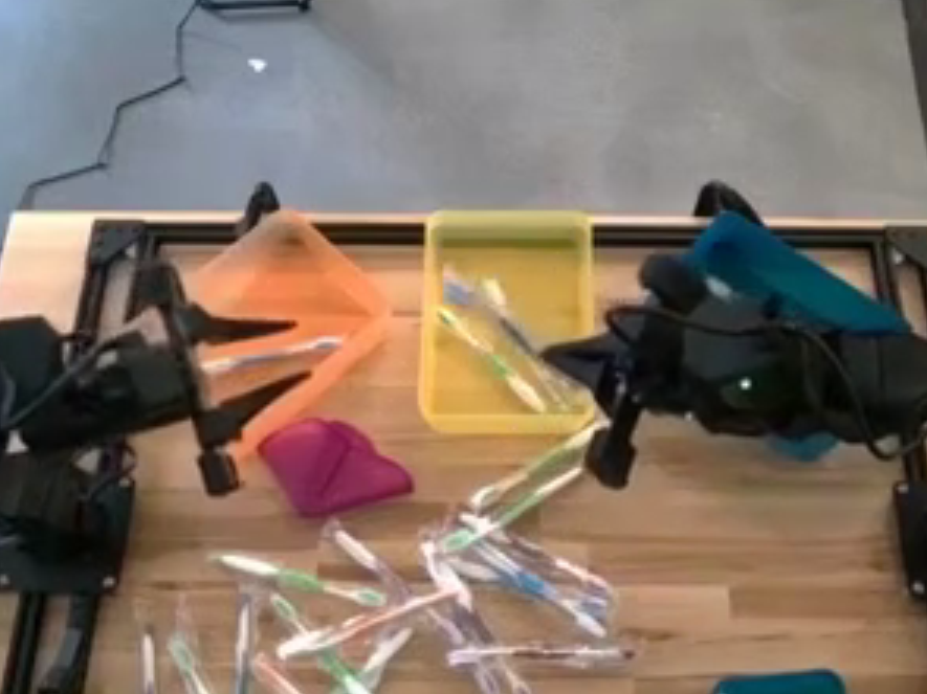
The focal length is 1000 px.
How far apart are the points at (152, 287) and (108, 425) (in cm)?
10.6
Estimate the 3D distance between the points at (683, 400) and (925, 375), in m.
0.17
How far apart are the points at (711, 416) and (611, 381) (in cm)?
8.4
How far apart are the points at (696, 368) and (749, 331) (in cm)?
8.9
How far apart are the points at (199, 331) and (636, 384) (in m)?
0.32
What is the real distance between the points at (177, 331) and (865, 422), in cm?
50.2
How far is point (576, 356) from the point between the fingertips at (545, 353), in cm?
2.9
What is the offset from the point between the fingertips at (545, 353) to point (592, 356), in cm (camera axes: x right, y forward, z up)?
3.7, -2.1, -0.3
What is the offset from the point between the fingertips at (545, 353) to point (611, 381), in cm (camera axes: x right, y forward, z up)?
4.9, -5.0, -2.4
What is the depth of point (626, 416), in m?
0.78
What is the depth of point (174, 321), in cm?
76.2
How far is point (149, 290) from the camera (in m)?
0.74
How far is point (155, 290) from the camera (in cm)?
73.6
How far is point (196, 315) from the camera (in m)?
0.74
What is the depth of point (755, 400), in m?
0.68
